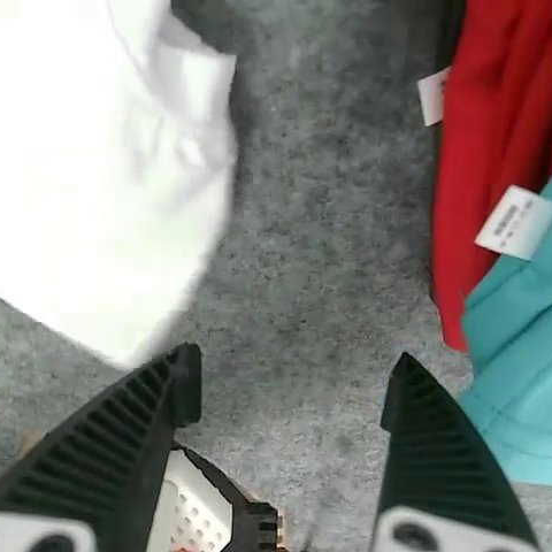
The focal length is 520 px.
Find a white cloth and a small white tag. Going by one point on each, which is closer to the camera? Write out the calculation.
White cloth: at (55, 152), depth ≈ 18.1 cm
Small white tag: at (515, 229), depth ≈ 11.1 cm
Compare the depths: 11.1 < 18.1
Closer: small white tag
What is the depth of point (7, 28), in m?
0.16
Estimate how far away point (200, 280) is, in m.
0.20
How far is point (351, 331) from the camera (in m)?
0.21
